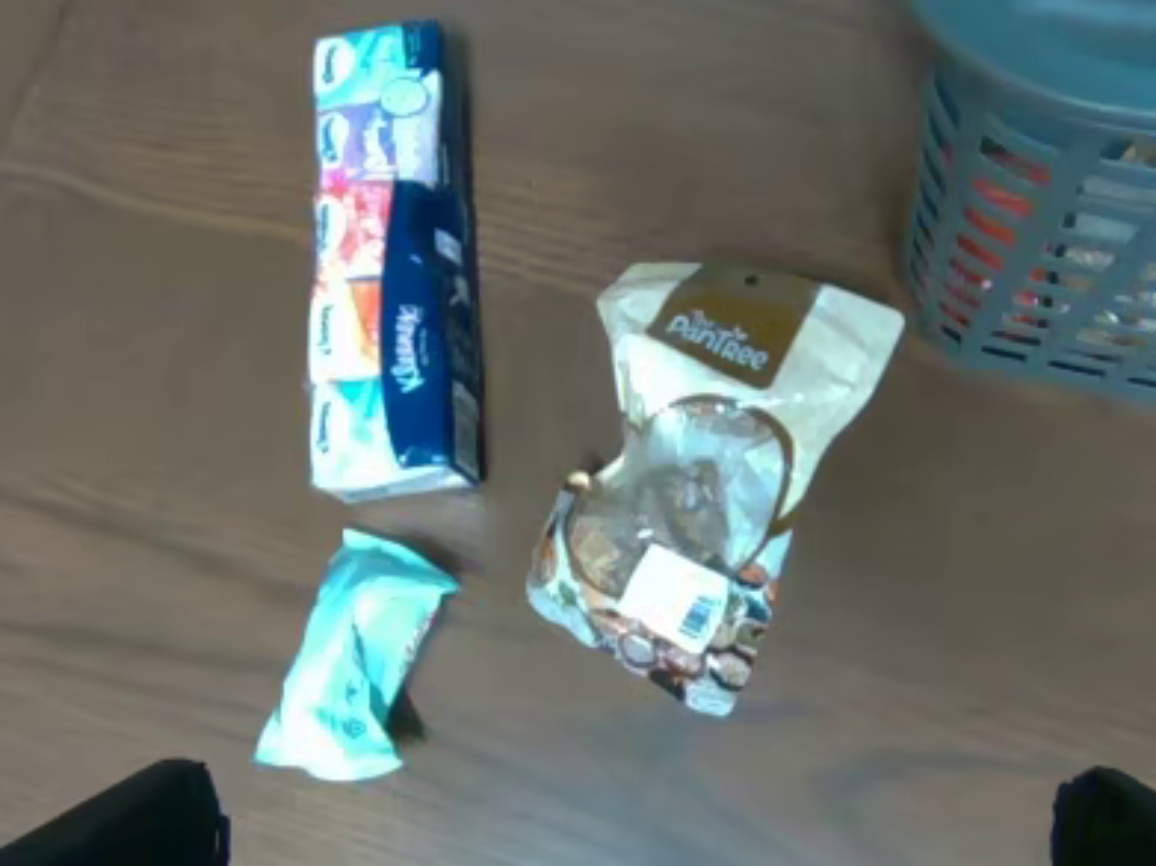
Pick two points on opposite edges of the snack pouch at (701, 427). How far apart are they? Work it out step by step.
Actual size ≈ 20.5 cm
Edge pixels: (605, 648), (769, 271)
Apparent size = sqrt((769 - 605)^2 + (648 - 271)^2) = 411 px
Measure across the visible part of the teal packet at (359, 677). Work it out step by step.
Actual size ≈ 11.4 cm
Edge pixels: (319, 776), (410, 552)
Apparent size = sqrt((410 - 319)^2 + (776 - 552)^2) = 242 px
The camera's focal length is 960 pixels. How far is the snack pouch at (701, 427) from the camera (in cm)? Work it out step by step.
Depth = focal length * actual size / apparent size = 960 * 20.5 / 411 = 47.9 cm
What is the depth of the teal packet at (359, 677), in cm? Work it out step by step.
Depth = focal length * actual size / apparent size = 960 * 11.4 / 242 = 45.2 cm
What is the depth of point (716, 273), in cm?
49.8
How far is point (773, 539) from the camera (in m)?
0.489
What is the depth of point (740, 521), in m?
0.484
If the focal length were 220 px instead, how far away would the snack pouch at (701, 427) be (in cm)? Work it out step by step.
Depth = focal length * actual size / apparent size = 220 * 20.5 / 411 = 11.0 cm
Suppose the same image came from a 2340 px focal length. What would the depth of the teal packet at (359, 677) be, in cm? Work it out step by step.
Depth = focal length * actual size / apparent size = 2340 * 11.4 / 242 = 110.2 cm
